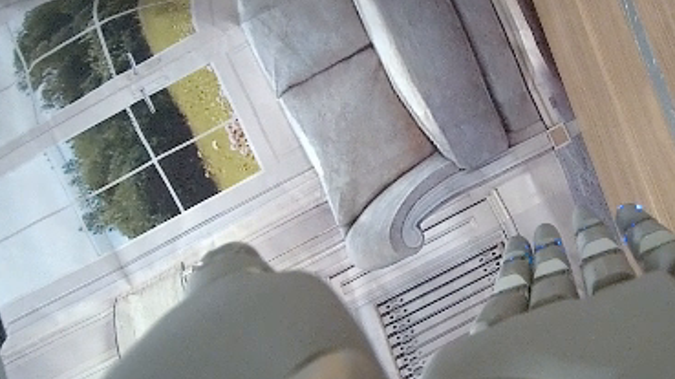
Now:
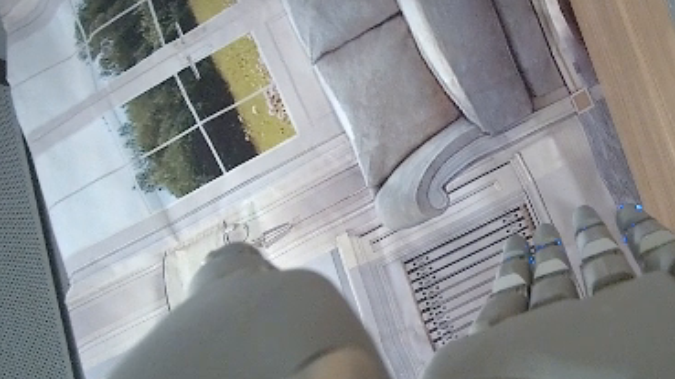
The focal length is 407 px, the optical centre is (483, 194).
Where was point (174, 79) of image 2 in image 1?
[126, 113]
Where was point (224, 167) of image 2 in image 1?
[181, 206]
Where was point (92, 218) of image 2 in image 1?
[32, 263]
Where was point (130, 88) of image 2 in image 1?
[76, 122]
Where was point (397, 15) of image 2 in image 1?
[368, 47]
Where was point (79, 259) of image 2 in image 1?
[16, 307]
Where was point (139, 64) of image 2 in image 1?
[87, 97]
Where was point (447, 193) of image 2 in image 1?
[421, 231]
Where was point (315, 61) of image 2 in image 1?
[280, 94]
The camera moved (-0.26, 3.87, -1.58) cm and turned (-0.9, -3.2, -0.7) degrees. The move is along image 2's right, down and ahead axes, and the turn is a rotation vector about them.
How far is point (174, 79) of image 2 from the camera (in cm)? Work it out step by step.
Same point in image 1: (126, 113)
Lens distortion: small, but non-square pixels can throw off triangulation
Depth by eye ≈ 61.1 cm
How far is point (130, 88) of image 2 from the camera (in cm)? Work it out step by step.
Same point in image 1: (76, 122)
Lens distortion: small, but non-square pixels can throw off triangulation
Depth by eye ≈ 61.8 cm
